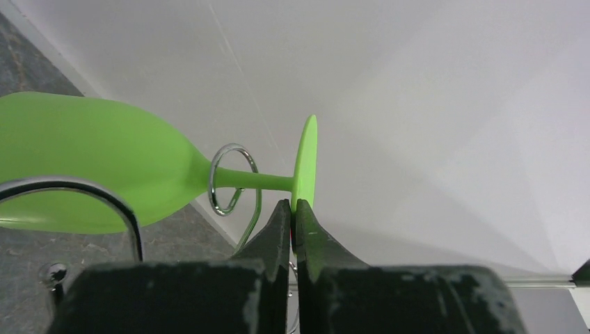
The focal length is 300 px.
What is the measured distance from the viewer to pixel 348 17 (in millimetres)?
372

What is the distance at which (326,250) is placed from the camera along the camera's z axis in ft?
0.278

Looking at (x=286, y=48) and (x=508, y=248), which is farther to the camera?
(x=508, y=248)

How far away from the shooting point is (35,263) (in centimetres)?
36.1

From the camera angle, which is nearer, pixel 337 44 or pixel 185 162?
pixel 185 162

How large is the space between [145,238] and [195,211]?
15.8 centimetres

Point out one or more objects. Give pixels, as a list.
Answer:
- wine glass rack (229, 183)

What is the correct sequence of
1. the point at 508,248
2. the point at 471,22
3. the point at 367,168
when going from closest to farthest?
the point at 471,22 → the point at 367,168 → the point at 508,248

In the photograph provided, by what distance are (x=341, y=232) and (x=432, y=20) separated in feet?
1.823

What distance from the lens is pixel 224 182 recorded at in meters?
0.160

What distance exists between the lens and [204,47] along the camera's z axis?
41.4 cm

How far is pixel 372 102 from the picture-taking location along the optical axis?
470 mm

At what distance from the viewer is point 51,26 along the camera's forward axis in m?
0.398

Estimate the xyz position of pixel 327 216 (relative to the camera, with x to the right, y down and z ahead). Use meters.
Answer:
(0.067, 0.117, 0.733)

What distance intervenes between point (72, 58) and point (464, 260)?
1010mm

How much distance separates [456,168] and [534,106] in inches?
6.42

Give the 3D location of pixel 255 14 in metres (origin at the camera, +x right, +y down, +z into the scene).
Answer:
(-0.056, -0.192, 0.376)

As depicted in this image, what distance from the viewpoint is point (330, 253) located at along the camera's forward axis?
82 mm
